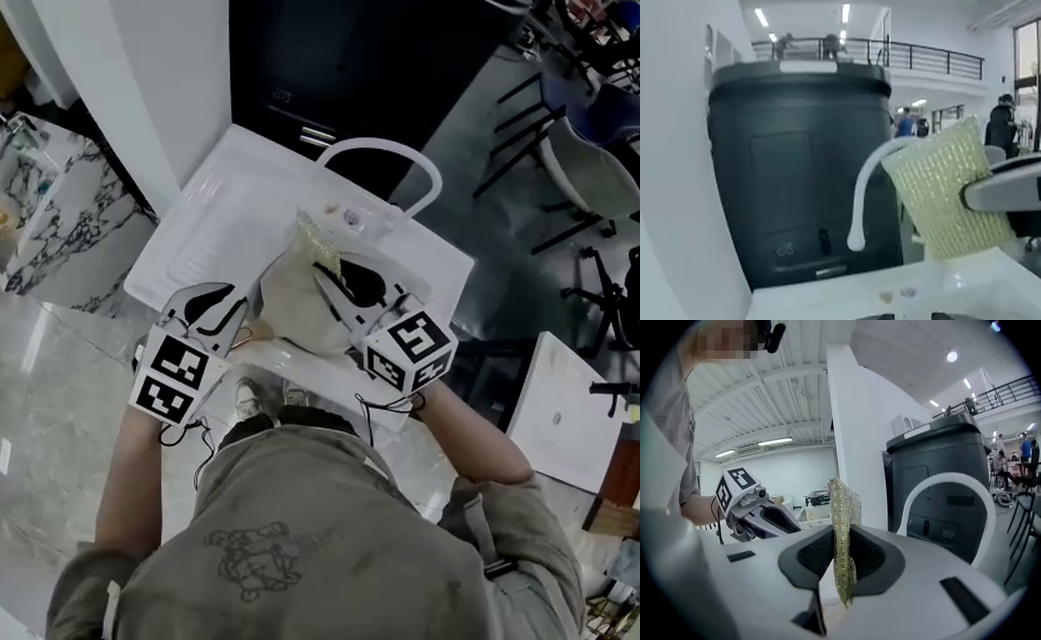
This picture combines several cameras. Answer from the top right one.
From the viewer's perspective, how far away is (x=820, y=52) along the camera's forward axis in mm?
5553

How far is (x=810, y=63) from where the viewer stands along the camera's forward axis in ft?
1.695

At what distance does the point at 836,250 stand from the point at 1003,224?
540mm

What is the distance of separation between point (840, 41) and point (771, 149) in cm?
582.0

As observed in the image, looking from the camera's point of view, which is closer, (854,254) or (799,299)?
(799,299)

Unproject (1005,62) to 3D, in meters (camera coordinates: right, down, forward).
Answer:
(4.764, -3.432, 5.357)

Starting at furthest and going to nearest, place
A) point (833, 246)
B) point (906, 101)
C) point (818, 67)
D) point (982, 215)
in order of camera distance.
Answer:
point (906, 101) → point (833, 246) → point (818, 67) → point (982, 215)

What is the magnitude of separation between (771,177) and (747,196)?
0.263 feet

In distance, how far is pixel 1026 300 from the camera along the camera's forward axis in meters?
0.274

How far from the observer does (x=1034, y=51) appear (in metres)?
4.265

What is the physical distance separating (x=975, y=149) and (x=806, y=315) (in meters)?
0.468

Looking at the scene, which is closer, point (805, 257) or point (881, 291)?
point (881, 291)

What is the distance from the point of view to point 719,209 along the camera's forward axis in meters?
0.480

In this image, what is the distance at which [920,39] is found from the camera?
18.201 feet

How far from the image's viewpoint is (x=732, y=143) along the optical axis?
0.568 m

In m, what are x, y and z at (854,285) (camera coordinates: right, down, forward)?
(0.019, 0.295, 0.454)

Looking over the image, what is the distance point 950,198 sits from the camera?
16.0 cm

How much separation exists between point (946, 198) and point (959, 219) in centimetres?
2.4

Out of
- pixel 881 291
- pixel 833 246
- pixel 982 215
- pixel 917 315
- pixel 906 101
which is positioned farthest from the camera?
pixel 906 101

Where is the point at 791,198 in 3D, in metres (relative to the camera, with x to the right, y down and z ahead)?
(-0.133, 0.099, 0.582)

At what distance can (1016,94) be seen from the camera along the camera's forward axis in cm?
528.2

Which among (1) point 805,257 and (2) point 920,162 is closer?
(2) point 920,162

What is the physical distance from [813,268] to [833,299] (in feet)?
0.597
